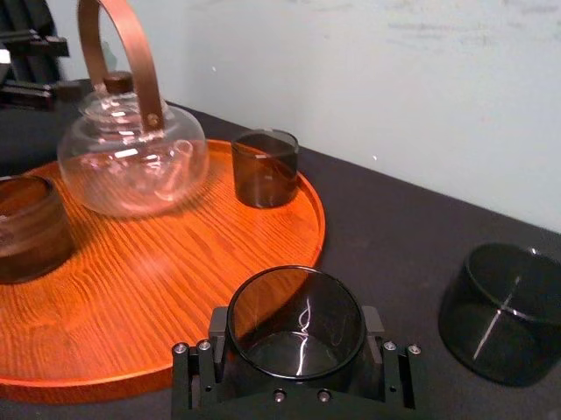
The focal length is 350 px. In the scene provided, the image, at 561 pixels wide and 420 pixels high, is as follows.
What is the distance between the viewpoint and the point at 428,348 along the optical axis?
0.226 metres

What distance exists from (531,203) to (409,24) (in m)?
0.223

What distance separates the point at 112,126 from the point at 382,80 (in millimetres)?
292

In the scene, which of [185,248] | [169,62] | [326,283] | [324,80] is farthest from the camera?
[169,62]

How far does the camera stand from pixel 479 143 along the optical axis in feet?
1.179

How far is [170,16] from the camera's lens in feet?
1.897

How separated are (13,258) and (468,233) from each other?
0.384 meters

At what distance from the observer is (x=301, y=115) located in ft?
1.616

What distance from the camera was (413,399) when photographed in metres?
0.136

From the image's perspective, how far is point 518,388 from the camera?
0.670 feet

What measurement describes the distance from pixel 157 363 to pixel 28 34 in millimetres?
371

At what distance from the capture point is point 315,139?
49.7 centimetres

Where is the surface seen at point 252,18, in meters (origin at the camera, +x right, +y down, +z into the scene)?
(-0.041, -0.273, 0.475)

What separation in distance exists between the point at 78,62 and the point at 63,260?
0.788m

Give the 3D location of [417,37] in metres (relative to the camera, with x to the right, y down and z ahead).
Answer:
(0.139, -0.184, 0.353)

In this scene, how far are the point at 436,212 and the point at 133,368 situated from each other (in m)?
0.313

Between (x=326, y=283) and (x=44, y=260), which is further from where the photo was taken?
(x=44, y=260)

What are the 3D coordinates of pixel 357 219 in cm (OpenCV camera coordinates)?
(7.6, 0.4, 35.1)

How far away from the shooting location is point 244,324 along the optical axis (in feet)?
0.604

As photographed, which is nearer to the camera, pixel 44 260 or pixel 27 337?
pixel 27 337

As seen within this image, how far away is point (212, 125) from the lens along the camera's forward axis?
0.577 metres

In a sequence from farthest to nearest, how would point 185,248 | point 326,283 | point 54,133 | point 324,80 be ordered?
point 54,133 > point 324,80 > point 185,248 > point 326,283

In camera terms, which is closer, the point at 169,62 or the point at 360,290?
the point at 360,290
